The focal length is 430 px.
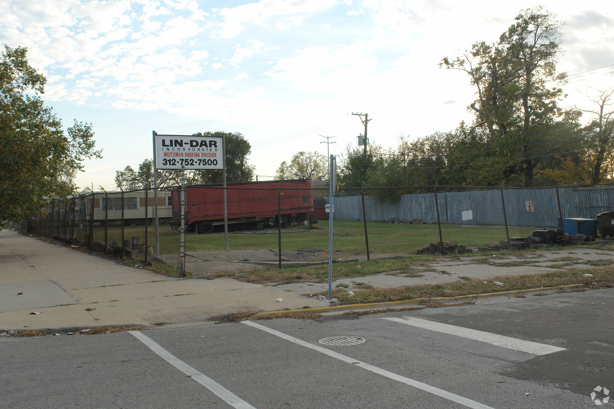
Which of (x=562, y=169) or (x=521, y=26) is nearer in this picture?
(x=521, y=26)

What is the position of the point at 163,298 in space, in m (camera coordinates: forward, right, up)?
(8.25, -2.73, -1.79)

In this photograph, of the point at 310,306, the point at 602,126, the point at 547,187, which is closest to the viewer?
the point at 310,306

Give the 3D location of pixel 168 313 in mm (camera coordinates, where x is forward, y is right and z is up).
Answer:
(7207, -2293, -1807)

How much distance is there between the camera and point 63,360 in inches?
194

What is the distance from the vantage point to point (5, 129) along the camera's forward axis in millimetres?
14836

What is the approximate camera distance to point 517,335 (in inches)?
224

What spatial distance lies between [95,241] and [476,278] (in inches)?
561

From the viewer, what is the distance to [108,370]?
15.0ft

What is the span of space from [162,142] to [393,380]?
11802 millimetres

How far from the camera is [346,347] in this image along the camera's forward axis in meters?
5.30

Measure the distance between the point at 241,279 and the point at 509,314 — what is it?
5.72 m

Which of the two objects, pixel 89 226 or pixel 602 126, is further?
pixel 602 126

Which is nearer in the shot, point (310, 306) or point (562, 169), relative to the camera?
point (310, 306)

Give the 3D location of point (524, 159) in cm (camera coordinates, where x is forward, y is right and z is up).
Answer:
(3625, 1817, 378)

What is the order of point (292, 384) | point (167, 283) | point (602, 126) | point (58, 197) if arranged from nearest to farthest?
1. point (292, 384)
2. point (167, 283)
3. point (58, 197)
4. point (602, 126)

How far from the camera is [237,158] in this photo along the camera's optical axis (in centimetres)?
6644

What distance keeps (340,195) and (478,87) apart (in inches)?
711

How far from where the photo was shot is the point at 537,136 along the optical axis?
36500mm

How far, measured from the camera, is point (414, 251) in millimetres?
14984

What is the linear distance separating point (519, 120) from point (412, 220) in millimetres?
13450

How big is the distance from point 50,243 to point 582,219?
25.3 meters

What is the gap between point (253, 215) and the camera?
91.5 ft
